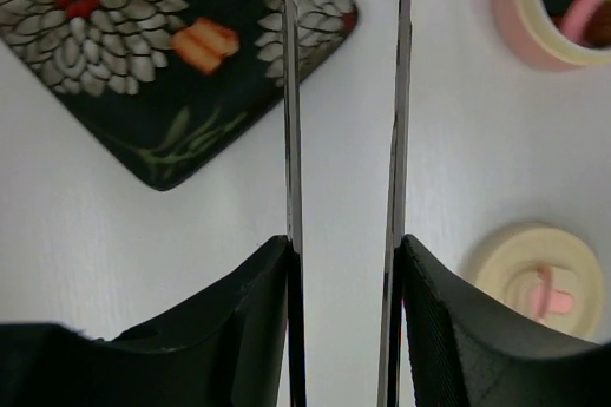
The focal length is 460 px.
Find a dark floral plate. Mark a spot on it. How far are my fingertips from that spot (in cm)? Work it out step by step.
Where the fingertips would meet: at (342, 246), depth ~ 14.9 cm
Dark floral plate: at (140, 8), depth ~ 31.2 cm
Forward = object depth - fingertip depth = 31.2 - 14.9 = 16.3 cm
Right of the fingertips ~ -13.7 cm
Down from the fingertips ~ -14.1 cm
Distance = sqrt(forward**2 + right**2 + down**2) = sqrt(16.3**2 + (-13.7)**2 + (-14.1)**2) = 25.5 cm
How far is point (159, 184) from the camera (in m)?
0.30
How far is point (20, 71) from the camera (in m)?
0.31
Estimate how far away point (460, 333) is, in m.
0.07
